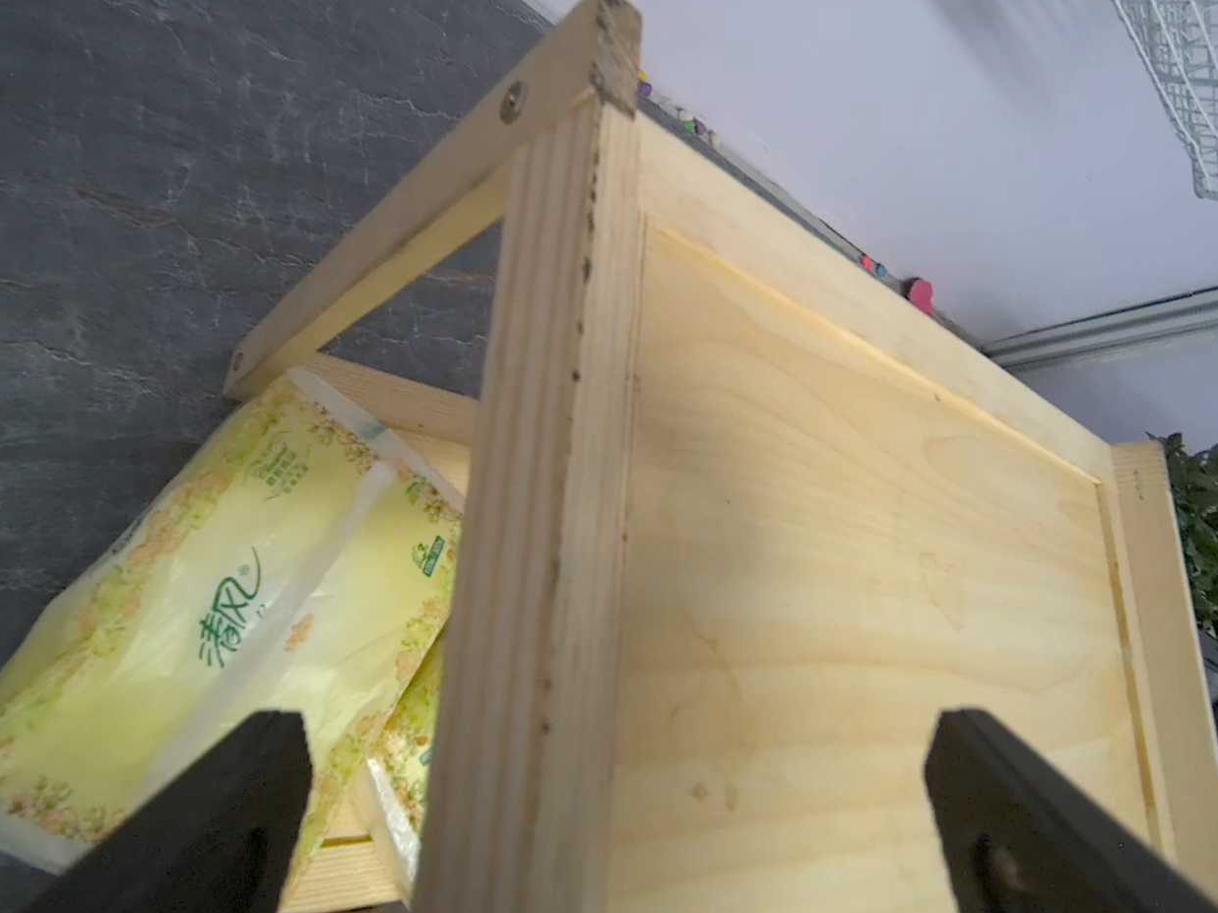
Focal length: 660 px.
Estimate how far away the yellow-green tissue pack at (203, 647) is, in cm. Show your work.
Real size ≈ 9.5 cm
Opposite edges: (93, 565), (359, 763)
Apparent size = √((359 − 93)² + (763 − 565)²) = 332 px
Distance from the camera = focal length × real size ÷ apparent size = 660 × 9.5 ÷ 332 = 18.9 cm
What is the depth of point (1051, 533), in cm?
22.1
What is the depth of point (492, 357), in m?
0.090
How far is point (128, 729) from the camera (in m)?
0.182
